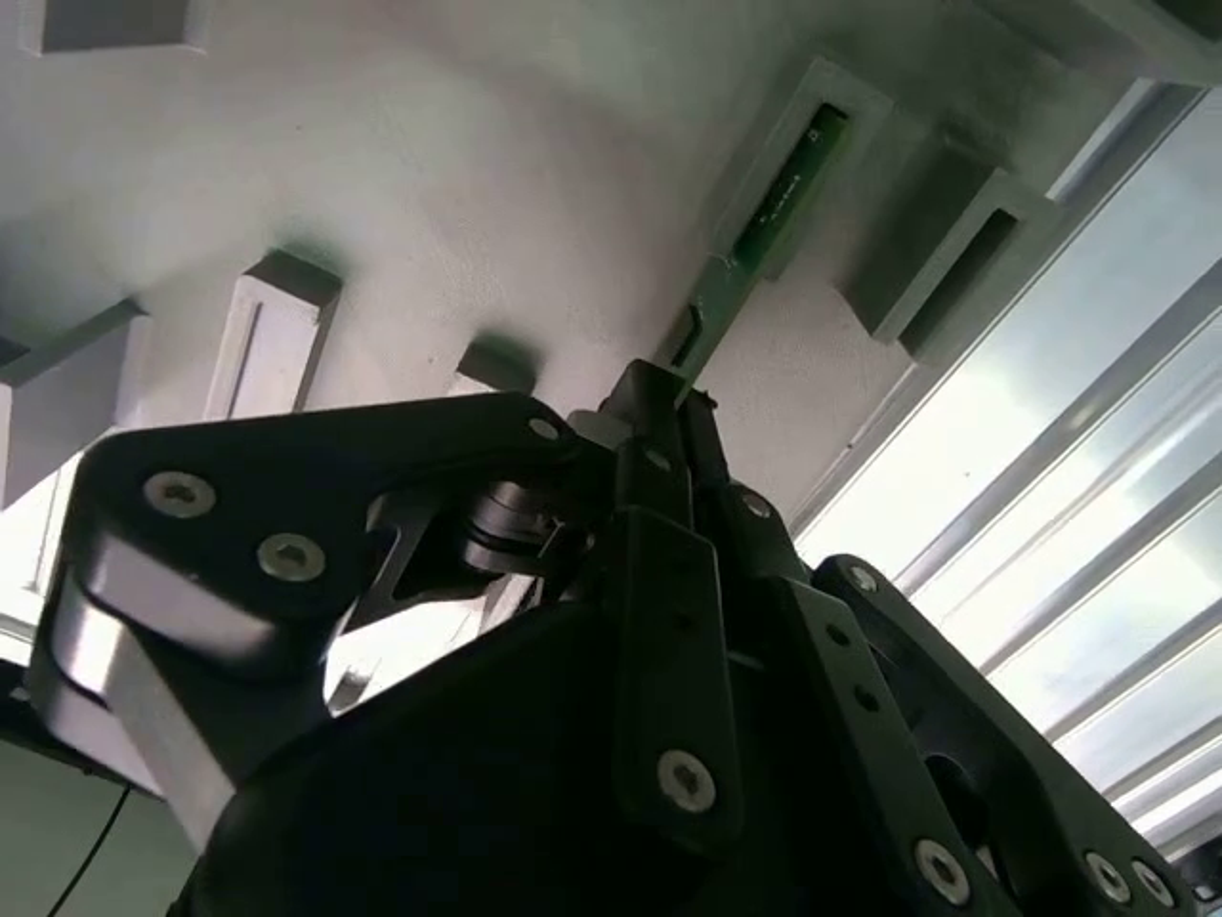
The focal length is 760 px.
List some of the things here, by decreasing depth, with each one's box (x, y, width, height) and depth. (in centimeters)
- gray plastic block: [447, 336, 90, 59]; 16.9 cm
- gray plastic block: [204, 250, 140, 170]; 15.6 cm
- gray plastic block: [0, 302, 143, 206]; 15.3 cm
- gray plastic block: [842, 143, 210, 209]; 12.9 cm

